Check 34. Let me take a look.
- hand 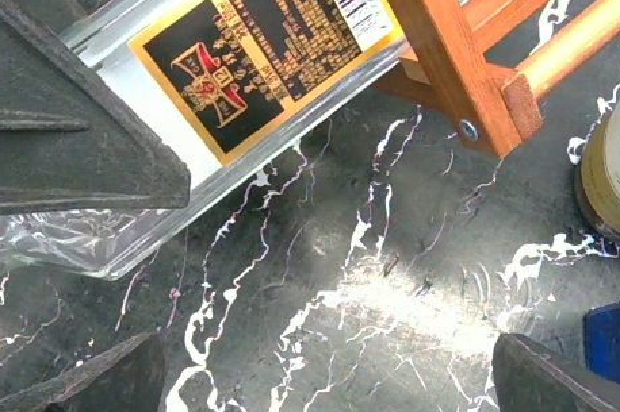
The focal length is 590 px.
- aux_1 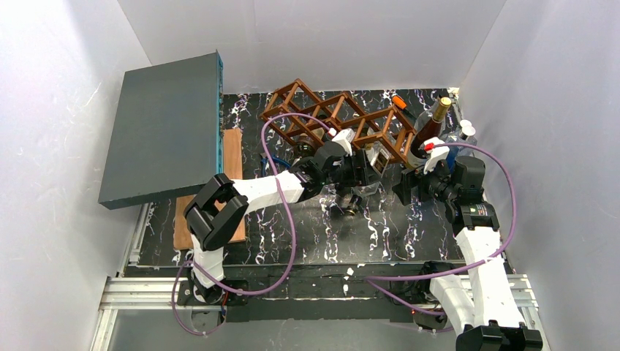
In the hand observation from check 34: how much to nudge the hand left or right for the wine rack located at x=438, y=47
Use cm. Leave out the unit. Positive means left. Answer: -3.0
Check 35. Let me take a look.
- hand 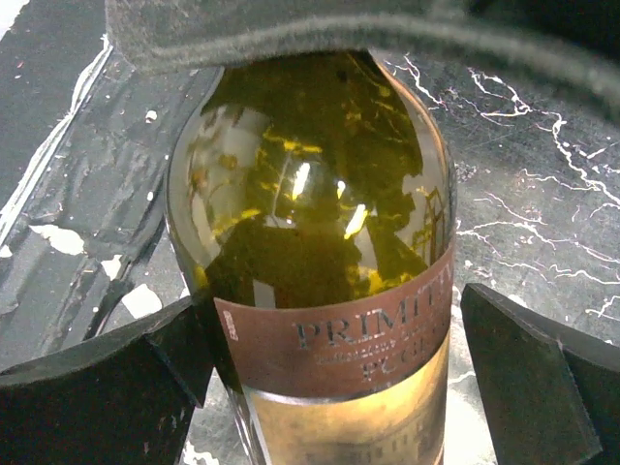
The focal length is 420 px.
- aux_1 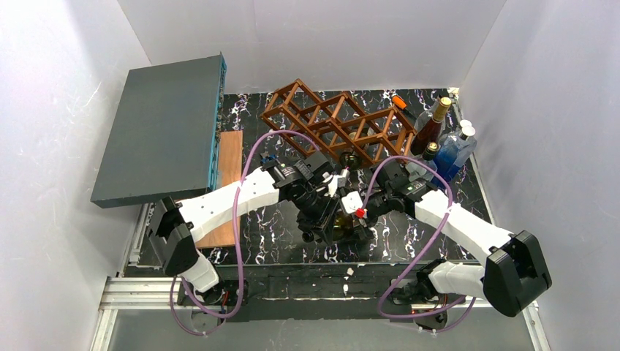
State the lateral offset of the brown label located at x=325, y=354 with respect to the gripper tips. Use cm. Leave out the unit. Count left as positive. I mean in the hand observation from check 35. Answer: 0.4
